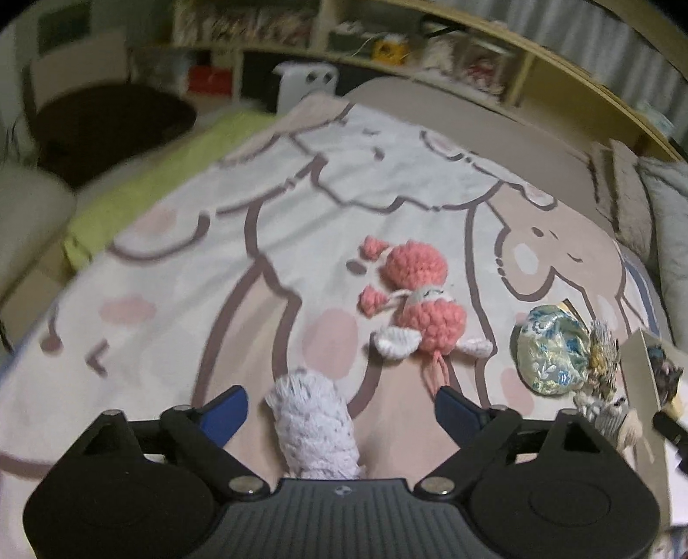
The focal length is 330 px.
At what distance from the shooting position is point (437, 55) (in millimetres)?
916

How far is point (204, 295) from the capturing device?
0.771 feet

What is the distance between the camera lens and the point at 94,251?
0.42 meters

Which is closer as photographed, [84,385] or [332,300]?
[84,385]

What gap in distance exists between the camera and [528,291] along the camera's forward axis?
0.35m

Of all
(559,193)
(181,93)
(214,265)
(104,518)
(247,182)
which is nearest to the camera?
(104,518)

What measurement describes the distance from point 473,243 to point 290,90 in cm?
82.9

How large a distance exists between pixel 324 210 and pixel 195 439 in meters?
0.30

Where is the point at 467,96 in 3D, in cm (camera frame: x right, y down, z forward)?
(41.0, -63.1, 91.6)

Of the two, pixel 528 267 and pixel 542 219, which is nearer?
pixel 528 267

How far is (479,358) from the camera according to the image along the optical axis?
0.27 m

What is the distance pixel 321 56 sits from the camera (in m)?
0.97

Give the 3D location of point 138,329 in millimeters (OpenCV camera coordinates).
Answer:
(-149, 32, 200)

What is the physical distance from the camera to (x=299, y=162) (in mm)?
404

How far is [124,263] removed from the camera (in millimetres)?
229

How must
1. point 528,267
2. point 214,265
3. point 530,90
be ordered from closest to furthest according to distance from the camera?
1. point 214,265
2. point 528,267
3. point 530,90

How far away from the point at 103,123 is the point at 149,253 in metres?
0.76

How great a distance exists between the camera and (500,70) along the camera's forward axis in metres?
0.85

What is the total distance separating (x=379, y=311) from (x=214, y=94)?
1.38 meters

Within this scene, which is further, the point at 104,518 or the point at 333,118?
the point at 333,118

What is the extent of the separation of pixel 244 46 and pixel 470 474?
1.44 metres

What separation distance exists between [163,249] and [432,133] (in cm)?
52.8

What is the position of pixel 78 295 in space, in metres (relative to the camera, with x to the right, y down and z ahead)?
(-0.211, 0.005, 0.196)
